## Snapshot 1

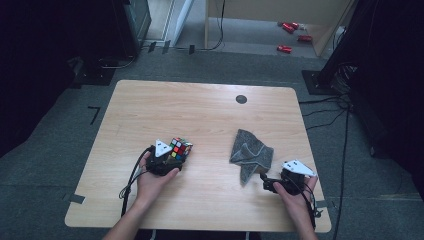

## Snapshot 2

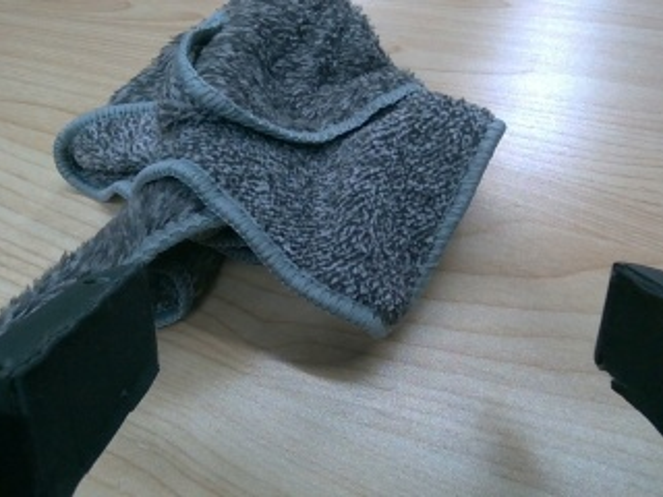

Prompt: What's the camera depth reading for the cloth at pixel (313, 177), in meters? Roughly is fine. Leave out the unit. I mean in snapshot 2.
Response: 0.14

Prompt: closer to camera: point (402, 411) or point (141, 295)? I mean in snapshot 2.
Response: point (141, 295)

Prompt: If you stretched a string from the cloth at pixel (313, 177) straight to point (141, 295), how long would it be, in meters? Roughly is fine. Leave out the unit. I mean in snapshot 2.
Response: 0.07

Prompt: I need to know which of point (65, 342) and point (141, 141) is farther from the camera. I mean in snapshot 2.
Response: point (141, 141)

